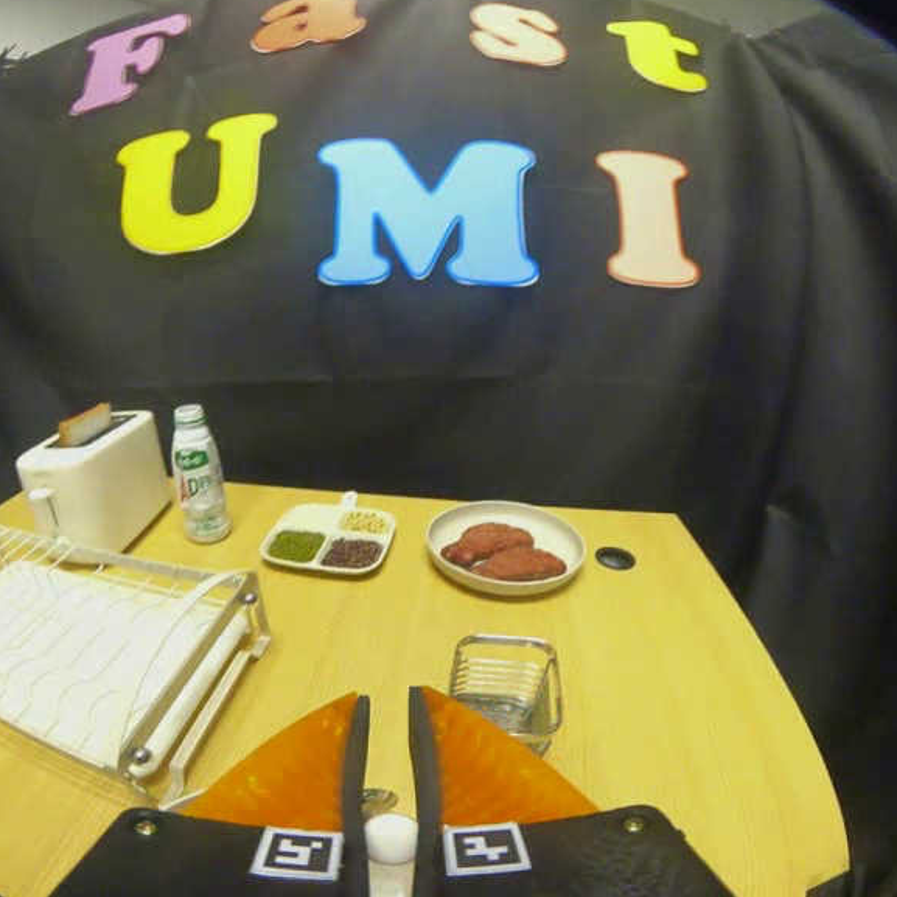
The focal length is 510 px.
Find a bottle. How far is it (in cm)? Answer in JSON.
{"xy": [199, 468], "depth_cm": 61.8}
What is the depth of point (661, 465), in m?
0.851
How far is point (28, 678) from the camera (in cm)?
37.7
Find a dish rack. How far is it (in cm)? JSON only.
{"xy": [95, 642], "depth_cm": 44.4}
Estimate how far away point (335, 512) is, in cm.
74.0
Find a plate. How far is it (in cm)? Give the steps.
Location: (324, 518)
Endpoints: (276, 523), (393, 541)
Apparent span = sqrt((393 - 276)^2 + (541 - 523)^2) = 118 px
Actual span ≈ 16.7 cm
Depth = focal length * actual span / apparent span = 510 * 16.7 / 118 = 72.2 cm
